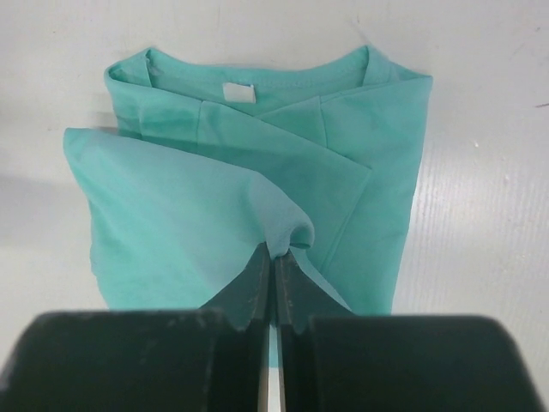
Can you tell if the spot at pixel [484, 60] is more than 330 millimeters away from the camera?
No
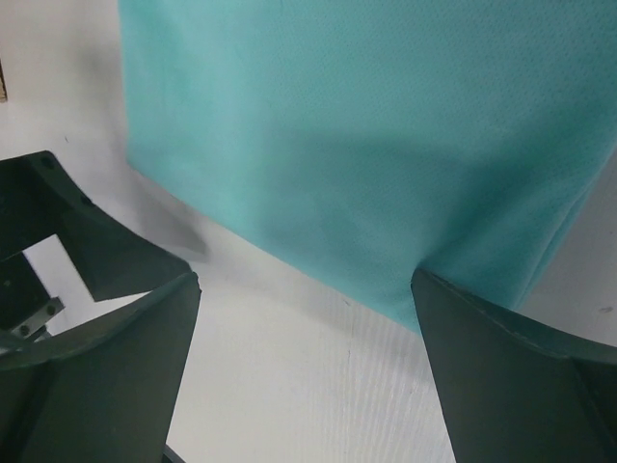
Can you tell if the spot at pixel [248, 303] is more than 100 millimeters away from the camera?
Yes
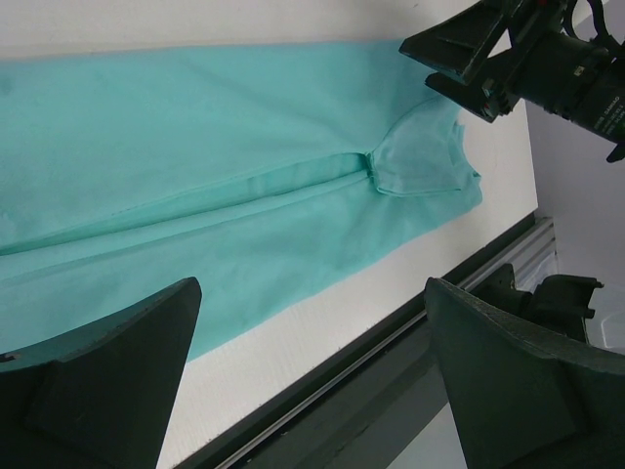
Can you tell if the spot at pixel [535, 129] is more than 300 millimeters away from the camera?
Yes
